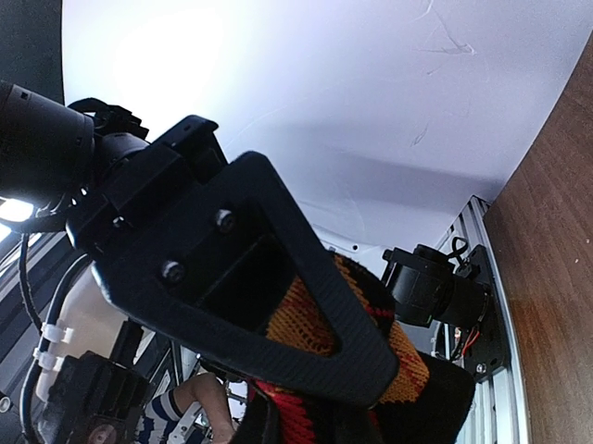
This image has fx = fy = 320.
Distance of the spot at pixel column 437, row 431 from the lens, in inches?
About 2.9 inches from the camera.
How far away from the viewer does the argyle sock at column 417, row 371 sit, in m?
0.082 meters.
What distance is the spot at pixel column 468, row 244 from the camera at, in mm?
It's about 455 millimeters away.
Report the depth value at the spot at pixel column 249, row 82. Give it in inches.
About 19.6 inches.
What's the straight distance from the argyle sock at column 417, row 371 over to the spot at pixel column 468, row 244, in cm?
Estimated: 44.0 centimeters.
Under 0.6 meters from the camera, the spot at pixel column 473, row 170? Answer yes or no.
yes
